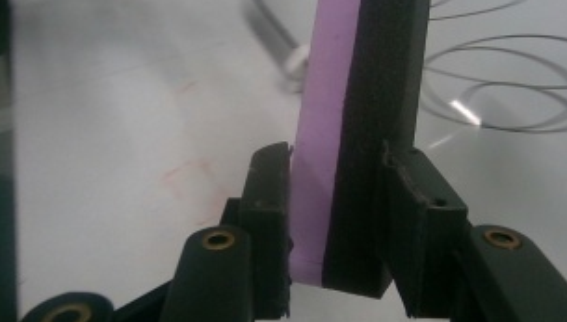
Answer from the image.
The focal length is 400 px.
What's the distance from my viewpoint to the scribble at pixel [508, 77]?
=> 0.178 m
Between the eraser at pixel [361, 97] and the point at [328, 319], how much farther out is the latter?
=> 0.096 m
How far away does the point at [207, 45] sit from the point where this was shot?
=> 0.334 m
Does the point at [179, 198] lie farther from the camera than the point at [112, 75]? Yes or no?
=> No
Is the point at [534, 164] farther from the camera than the point at [460, 216], or is it the other way around?
=> The point at [534, 164]
Please report the distance between the lens and the point at [79, 248].
=> 0.220 m
